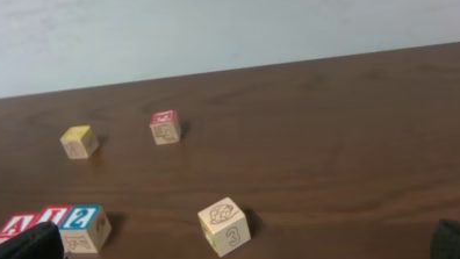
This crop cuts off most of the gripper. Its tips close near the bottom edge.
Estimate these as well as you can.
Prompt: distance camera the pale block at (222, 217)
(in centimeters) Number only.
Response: 30.3

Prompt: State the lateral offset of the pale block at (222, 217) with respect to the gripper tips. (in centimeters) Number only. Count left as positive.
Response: +1.6

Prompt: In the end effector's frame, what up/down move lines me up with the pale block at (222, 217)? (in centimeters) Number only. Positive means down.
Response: +13.2

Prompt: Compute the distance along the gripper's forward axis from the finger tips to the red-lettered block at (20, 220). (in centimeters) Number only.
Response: 20.1

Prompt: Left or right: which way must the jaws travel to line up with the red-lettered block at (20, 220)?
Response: left

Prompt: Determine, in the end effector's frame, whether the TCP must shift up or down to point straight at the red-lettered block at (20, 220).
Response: down

